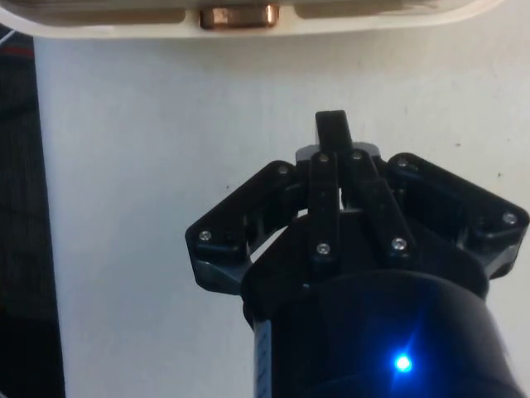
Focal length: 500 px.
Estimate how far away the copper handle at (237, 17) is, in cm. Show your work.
Real size ~ 4.4 cm
Edge pixels: (199, 19), (278, 15)
Size in pixels = sqrt((278 - 199)**2 + (19 - 15)**2) = 79 px
Distance = focal length * real size / size in pixels = 500 * 4.4 / 79 = 27.8 cm
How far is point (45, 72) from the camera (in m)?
0.45
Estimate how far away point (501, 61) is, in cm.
41.2
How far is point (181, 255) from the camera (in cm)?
50.4
